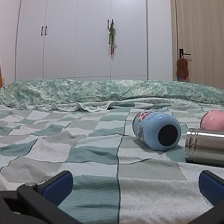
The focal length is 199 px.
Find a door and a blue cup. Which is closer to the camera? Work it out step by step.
Door: at (206, 34), depth ≈ 221.5 cm
Blue cup: at (157, 130), depth ≈ 39.3 cm
Depths: 39.3 < 221.5
Answer: blue cup
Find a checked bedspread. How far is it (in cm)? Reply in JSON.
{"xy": [84, 148], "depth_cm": 40.2}
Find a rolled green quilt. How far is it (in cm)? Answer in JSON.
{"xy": [97, 91], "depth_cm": 117.4}
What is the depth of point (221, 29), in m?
2.207
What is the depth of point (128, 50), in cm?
221.8
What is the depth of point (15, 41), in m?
2.111
